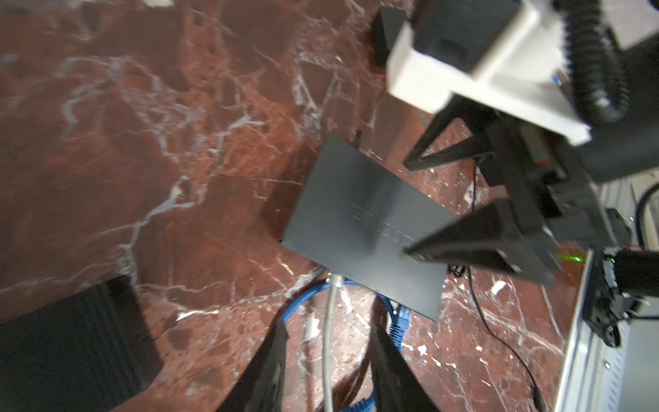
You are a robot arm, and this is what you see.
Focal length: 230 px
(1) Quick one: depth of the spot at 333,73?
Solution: Close to 24.4 centimeters.
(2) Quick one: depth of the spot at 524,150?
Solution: Close to 11.8 centimeters.
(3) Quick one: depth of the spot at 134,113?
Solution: Close to 17.6 centimeters.
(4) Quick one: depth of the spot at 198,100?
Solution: Close to 19.3 centimeters.
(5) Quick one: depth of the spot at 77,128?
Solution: Close to 16.3 centimeters.
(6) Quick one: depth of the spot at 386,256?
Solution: Close to 20.8 centimeters.
